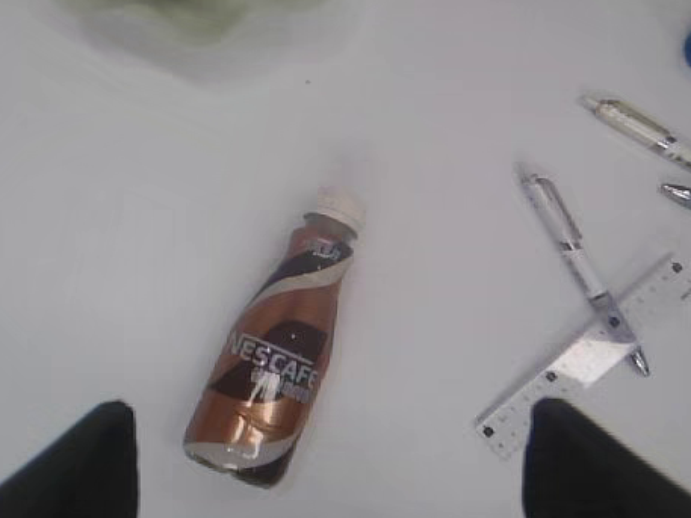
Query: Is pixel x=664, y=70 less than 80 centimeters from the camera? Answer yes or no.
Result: yes
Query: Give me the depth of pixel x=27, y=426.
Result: 41.5 centimeters
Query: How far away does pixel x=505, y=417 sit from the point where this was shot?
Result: 44.4 centimeters
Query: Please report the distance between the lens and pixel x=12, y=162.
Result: 43.5 centimeters
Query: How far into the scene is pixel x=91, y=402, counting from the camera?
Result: 42.1 centimeters
